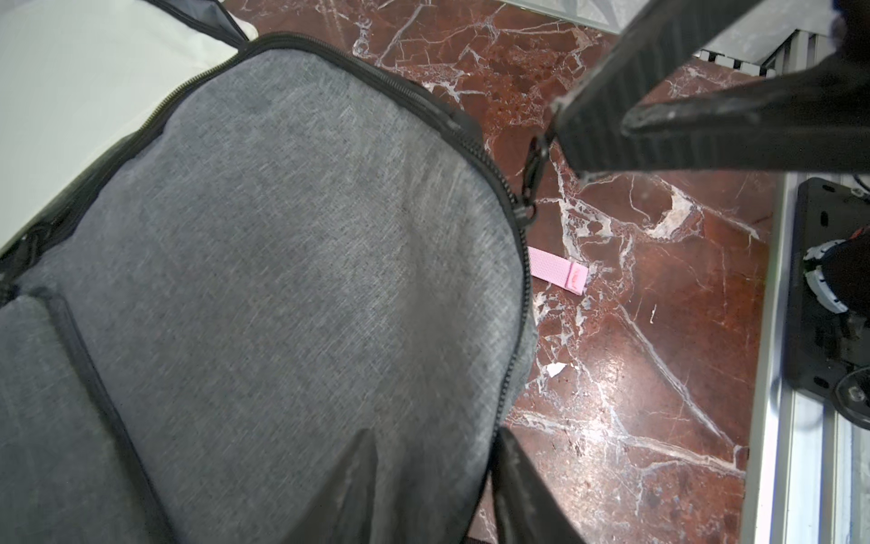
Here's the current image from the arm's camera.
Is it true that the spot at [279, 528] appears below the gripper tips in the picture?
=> Yes.
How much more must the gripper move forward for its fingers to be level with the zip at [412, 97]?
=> Estimated 10 cm.
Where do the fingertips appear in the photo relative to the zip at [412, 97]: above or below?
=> In the photo, the fingertips are below the zip at [412, 97].
